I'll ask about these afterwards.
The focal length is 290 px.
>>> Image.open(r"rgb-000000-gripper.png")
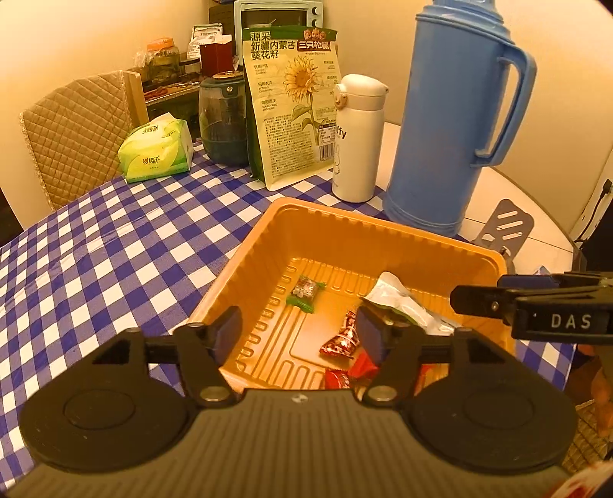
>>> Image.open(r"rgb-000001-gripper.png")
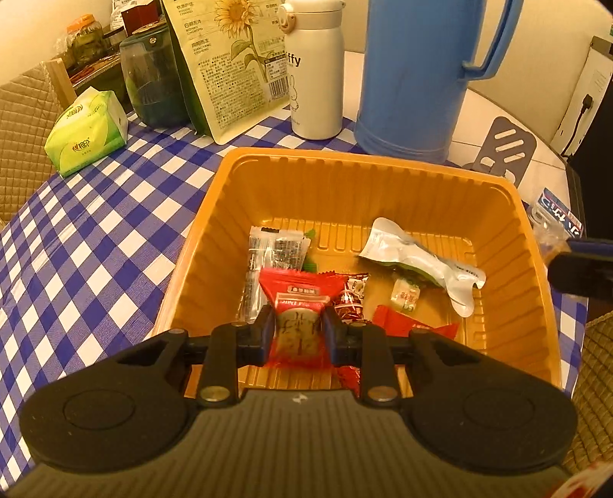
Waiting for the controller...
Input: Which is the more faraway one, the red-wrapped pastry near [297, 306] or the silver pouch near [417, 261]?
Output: the silver pouch
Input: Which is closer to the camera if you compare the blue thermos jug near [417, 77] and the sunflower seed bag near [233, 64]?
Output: the blue thermos jug
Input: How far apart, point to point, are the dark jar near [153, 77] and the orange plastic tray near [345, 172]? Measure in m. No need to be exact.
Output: approx. 0.31 metres
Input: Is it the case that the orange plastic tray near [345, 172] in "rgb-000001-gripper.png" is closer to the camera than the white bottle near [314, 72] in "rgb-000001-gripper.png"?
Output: yes
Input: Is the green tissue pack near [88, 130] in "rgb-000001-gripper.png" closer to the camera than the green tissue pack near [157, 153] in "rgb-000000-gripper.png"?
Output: yes
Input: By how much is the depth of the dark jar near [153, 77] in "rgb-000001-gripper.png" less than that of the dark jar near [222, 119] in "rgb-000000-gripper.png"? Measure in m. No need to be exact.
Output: 0.13 metres
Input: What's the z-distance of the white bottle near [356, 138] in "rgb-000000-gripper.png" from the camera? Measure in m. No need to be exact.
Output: approx. 0.36 metres
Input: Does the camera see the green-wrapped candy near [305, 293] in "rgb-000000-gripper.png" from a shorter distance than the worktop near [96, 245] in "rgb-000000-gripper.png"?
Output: yes
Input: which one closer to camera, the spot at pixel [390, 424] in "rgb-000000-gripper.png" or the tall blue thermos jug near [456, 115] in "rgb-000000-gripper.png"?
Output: the spot at pixel [390, 424] in "rgb-000000-gripper.png"
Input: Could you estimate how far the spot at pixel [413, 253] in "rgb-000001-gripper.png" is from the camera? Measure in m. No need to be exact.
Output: approx. 0.23 metres
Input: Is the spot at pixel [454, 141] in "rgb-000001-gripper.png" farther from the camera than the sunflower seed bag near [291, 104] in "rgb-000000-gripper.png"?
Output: no
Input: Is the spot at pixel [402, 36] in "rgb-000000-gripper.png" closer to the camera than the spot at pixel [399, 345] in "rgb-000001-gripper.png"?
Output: no
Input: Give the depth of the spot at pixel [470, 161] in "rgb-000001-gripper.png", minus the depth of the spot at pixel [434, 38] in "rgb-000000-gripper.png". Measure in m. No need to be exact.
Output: 0.11 metres
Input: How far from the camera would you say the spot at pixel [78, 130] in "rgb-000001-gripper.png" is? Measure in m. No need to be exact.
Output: approx. 0.32 metres
